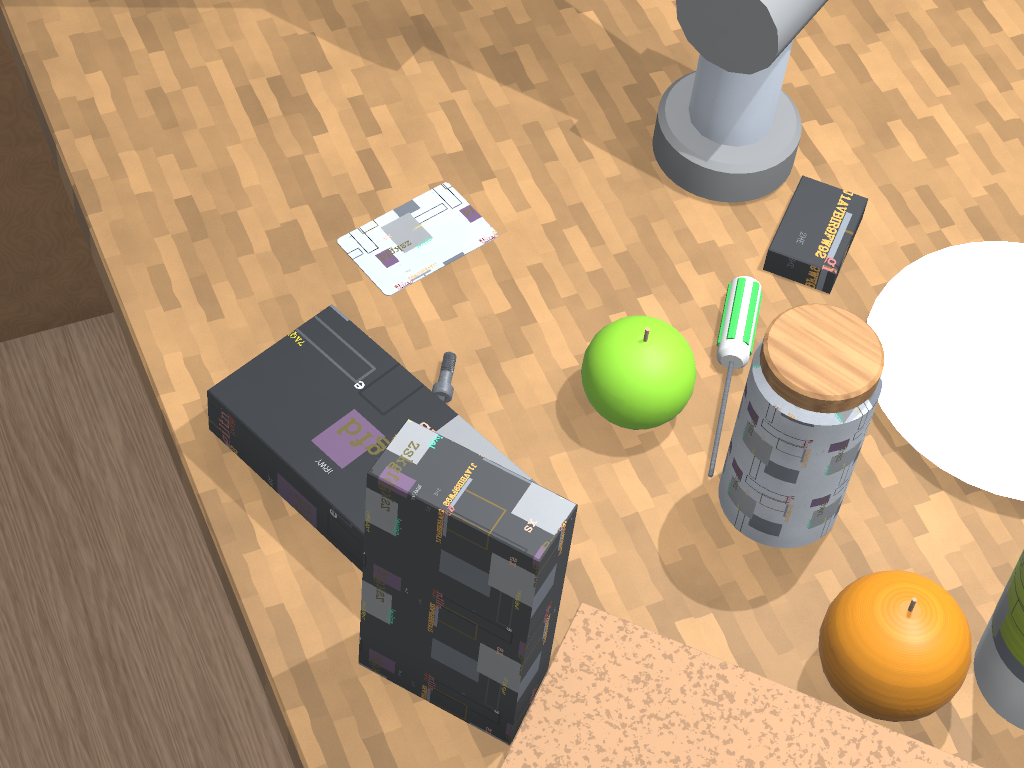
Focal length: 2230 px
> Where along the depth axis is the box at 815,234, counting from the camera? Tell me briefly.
Roughly 4.5 ft.
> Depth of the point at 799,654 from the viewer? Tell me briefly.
Approximately 4.0 ft.
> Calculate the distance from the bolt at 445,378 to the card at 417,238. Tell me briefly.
Best guess: 0.4 ft.
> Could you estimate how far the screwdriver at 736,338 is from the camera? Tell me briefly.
Roughly 4.3 ft from the viewpoint.
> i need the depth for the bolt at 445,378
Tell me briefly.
4.3 ft, roughly.
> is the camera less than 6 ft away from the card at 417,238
Yep.
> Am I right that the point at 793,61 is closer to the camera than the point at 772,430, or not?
Nope.
